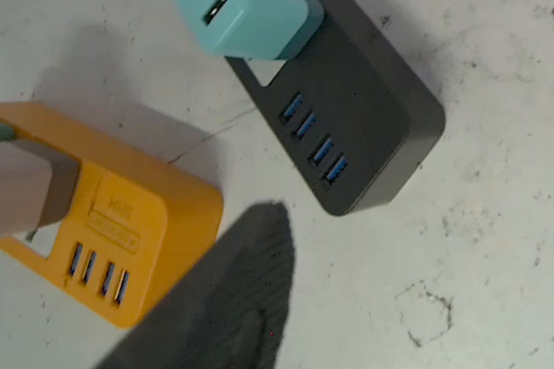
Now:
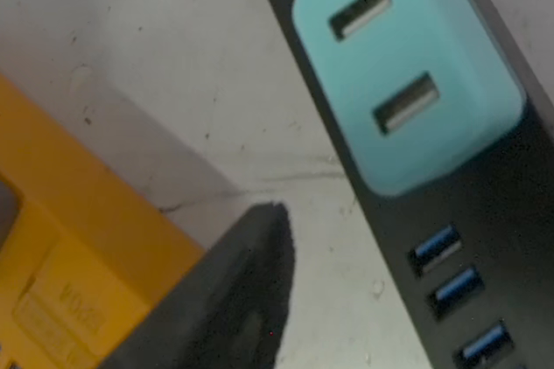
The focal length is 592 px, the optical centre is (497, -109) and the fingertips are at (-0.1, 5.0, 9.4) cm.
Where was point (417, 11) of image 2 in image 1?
out of view
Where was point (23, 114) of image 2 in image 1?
[81, 130]
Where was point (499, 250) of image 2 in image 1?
[322, 92]
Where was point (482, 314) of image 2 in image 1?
[318, 131]
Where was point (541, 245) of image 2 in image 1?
[340, 80]
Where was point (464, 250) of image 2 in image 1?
[306, 100]
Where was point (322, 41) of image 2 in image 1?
out of view
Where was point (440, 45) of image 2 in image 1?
out of view
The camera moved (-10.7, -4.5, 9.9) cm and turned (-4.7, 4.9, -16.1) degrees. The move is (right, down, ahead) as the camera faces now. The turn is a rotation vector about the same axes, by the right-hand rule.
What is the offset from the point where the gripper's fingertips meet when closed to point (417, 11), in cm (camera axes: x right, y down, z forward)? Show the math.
Same point in image 1: out of view, so can't triangulate
Depth by eye ≈ 10.8 cm
Right of the camera = (x − centre x) × depth / focal length = (417 − 497) × 10.8 / 592 = -1.5 cm
Down from the camera = (y − centre y) × depth / focal length = (11 − (-109)) × 10.8 / 592 = 2.2 cm
Offset = (right, down, depth) − fingertips = (-1.5, 2.2, 10.8) − (-0.1, 5.0, 9.4) = (-1.4, -2.8, 1.4) cm
Would the fingertips close on that exact spot? no
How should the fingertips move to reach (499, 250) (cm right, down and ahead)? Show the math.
Same point in image 1: (322, 92)
Lens distortion: small
With the camera's turn undone = (322, 92) rotated by (4.7, -4.9, 16.1) degrees = (227, -18)
Parallax in x = 227 − 499 = -272 px
Pixels from centre = 227 − 497 = -270 px
Depth = (focal length × move right − pixels from centre × move ahead) / parallax = (592 × (-10.7) − (-270) × 9.9) / (-272) = (-6334.4 − (-2673)) / (-272) = -3661.4 / (-272) = 13.5 cm
Right of the camera ≈ 0.0 cm
Down from the camera ≈ 7.7 cm
Offset = (right, down, depth) − fingertips = (0.0, 7.7, 13.5) − (-0.1, 5.0, 9.4) = (0.1, 2.7, 4.1) cm
Would the fingertips close on that exact spot? no
